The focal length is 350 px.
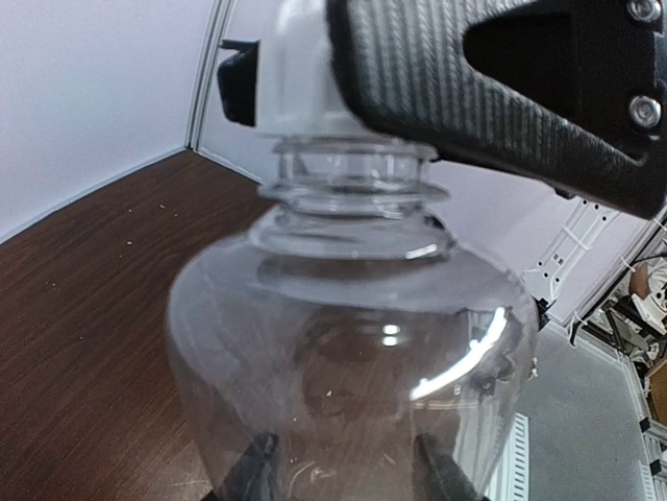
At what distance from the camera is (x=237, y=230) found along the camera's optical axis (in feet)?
1.89

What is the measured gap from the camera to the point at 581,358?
635 mm

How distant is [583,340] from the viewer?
69.5cm

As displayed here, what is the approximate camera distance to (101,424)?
26.7 cm

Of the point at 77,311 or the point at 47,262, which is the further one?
the point at 47,262

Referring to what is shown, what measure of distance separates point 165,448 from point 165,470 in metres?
0.02

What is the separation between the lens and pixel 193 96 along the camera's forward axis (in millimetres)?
700

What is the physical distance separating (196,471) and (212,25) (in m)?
0.80

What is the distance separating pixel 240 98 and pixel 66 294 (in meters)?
0.44

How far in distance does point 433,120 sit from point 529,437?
1.827 ft

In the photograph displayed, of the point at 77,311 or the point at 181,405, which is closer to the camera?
the point at 181,405

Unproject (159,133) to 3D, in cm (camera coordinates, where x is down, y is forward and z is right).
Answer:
(-27.8, 65.8, -39.7)

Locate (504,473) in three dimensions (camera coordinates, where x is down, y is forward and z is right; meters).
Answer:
(0.281, 0.374, 0.215)

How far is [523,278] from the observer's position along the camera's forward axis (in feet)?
1.53

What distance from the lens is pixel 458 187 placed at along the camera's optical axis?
2.188ft

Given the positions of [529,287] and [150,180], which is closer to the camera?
[529,287]

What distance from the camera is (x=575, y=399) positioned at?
0.53 m
